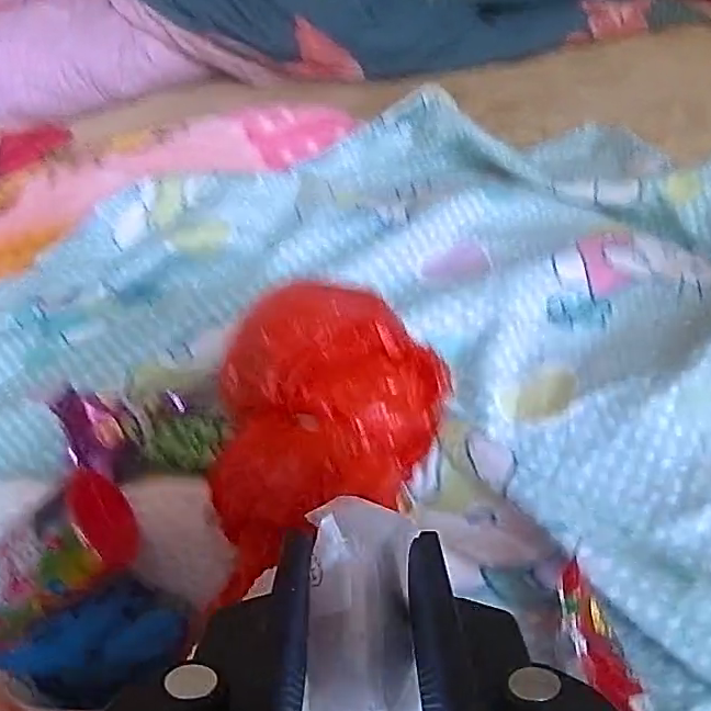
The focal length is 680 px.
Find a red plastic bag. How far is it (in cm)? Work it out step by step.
Location: (331, 392)
Endpoints: (230, 440), (420, 461)
Size in pixels = √((420 − 230)² + (461 − 440)²) = 191 px
True size ≈ 5.5 cm
Depth = focal length × true size ÷ size in pixels = 680 × 5.5 ÷ 191 = 19.6 cm
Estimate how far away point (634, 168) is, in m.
0.42
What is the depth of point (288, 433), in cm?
18.5
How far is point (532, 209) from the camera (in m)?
0.36
